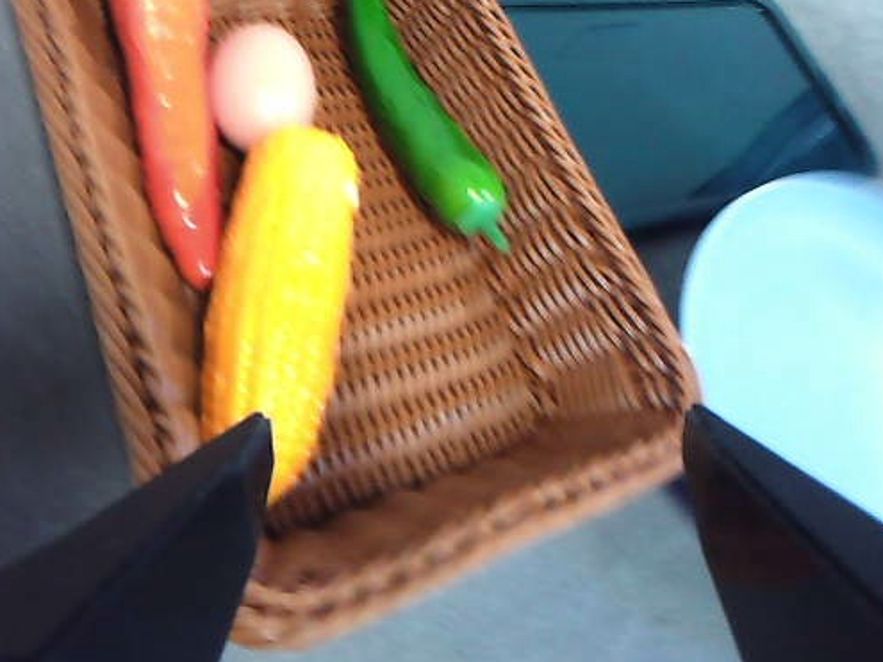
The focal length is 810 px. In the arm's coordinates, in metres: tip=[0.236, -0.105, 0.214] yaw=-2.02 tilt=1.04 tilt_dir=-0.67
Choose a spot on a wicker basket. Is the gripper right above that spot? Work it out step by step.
Wicker basket: pixel (434, 523)
Going straight down, the gripper lands at: (322, 621)
Error right in the picture ≈ 0.034 m
Error up in the picture ≈ 0.033 m
Picture right, in the arm's axes = (cos(yaw), sin(yaw)) = (cos(-2.02), sin(-2.02)) = (-0.434, -0.901)
Picture up, in the arm's axes = (-sin(yaw), cos(yaw)) = (0.901, -0.434)
Move = error right × picture right + error up × picture up = 0.034 × (-0.434, -0.901) + 0.033 × (0.901, -0.434) = (0.015, -0.045) m
New position = tip + move = (0.236, -0.105) + (0.015, -0.045) = (0.251, -0.150) m
Length of the move = √(0.015² + (-0.045)²) = 0.047 m
Lined up (within 0.02 m)? 0.047 ≥ 0.02, so no
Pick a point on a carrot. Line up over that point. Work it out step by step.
Carrot: pixel (166, 75)
Going straight down, the gripper lands at: (322, 621)
Error right in the picture ≈ -0.081 m
Error up in the picture ≈ 0.186 m
Picture right, in the arm's axes = (cos(yaw), sin(yaw)) = (cos(-2.02), sin(-2.02)) = (-0.434, -0.901)
Picture up, in the arm's axes = (-sin(yaw), cos(yaw)) = (0.901, -0.434)
Move = error right × picture right + error up × picture up = -0.081 × (-0.434, -0.901) + 0.186 × (0.901, -0.434) = (0.203, -0.008) m
New position = tip + move = (0.236, -0.105) + (0.203, -0.008) = (0.439, -0.113) m
Length of the move = √(0.203² + (-0.008)²) = 0.203 m
Lined up already (within 0.02 m)? 0.203 ≥ 0.02, so no
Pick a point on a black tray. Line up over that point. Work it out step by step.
Black tray: pixel (664, 95)
Going straight down, the gripper lands at: (322, 621)
Error right in the picture ≈ 0.184 m
Error up in the picture ≈ 0.318 m
Picture right, in the arm's axes = (cos(yaw), sin(yaw)) = (cos(-2.02), sin(-2.02)) = (-0.434, -0.901)
Picture up, in the arm's axes = (-sin(yaw), cos(yaw)) = (0.901, -0.434)
Move = error right × picture right + error up × picture up = 0.184 × (-0.434, -0.901) + 0.318 × (0.901, -0.434) = (0.207, -0.304) m
New position = tip + move = (0.236, -0.105) + (0.207, -0.304) = (0.443, -0.409) m
Length of the move = √(0.207² + (-0.304)²) = 0.368 m
Lined up already (within 0.02 m)? 0.368 ≥ 0.02, so no
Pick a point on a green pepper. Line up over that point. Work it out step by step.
Green pepper: pixel (416, 111)
Going straight down, the gripper lands at: (322, 621)
Error right in the picture ≈ 0.021 m
Error up in the picture ≈ 0.218 m
Picture right, in the arm's axes = (cos(yaw), sin(yaw)) = (cos(-2.02), sin(-2.02)) = (-0.434, -0.901)
Picture up, in the arm's axes = (-sin(yaw), cos(yaw)) = (0.901, -0.434)
Move = error right × picture right + error up × picture up = 0.021 × (-0.434, -0.901) + 0.218 × (0.901, -0.434) = (0.187, -0.114) m
New position = tip + move = (0.236, -0.105) + (0.187, -0.114) = (0.423, -0.219) m
Length of the move = √(0.187² + (-0.114)²) = 0.219 m
Lined up already (within 0.02 m)? 0.219 ≥ 0.02, so no
